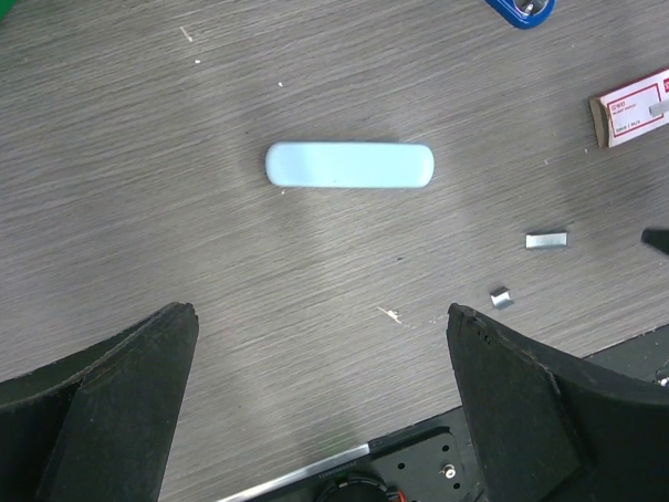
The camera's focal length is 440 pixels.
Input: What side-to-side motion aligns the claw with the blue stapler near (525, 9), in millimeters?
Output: 143 right
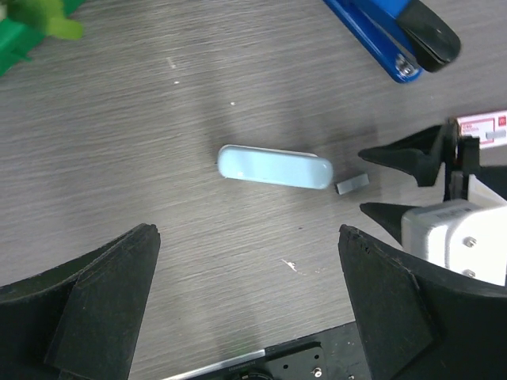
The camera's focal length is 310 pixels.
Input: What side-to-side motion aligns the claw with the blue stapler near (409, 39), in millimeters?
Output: 139 right
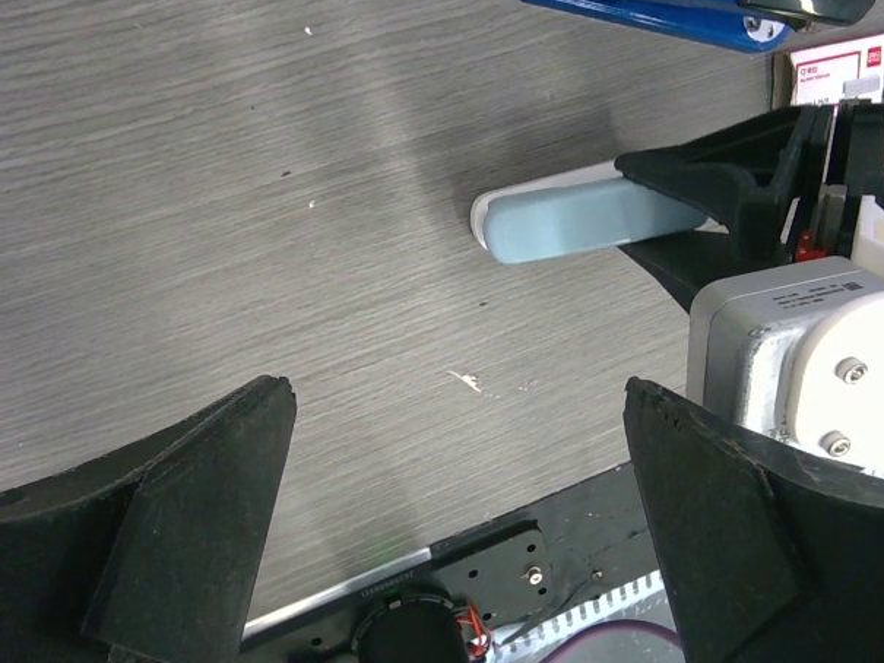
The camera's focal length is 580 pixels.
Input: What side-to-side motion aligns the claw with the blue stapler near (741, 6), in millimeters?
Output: 120 right
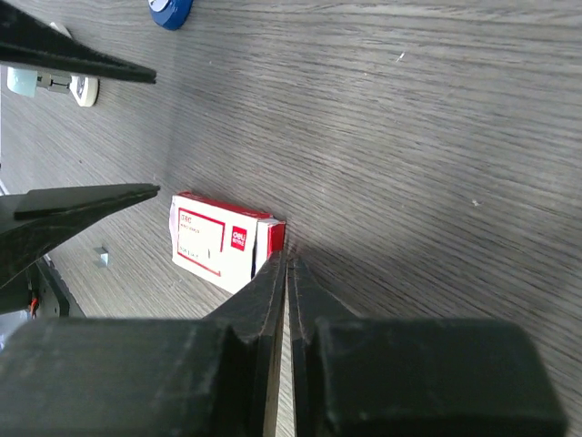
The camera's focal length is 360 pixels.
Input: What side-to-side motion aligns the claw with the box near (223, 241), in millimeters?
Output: 30 left
